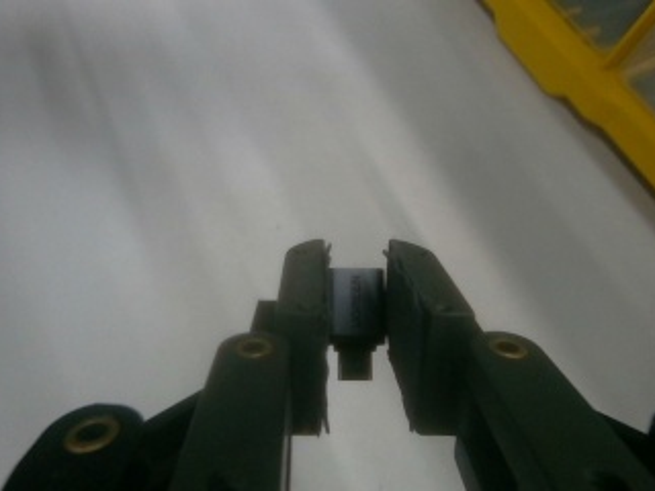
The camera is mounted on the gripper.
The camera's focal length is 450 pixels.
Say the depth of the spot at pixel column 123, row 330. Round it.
17 centimeters.
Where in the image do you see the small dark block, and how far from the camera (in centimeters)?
column 357, row 307, 9 centimeters
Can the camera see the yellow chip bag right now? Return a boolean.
False
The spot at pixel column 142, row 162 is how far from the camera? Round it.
20 centimeters.
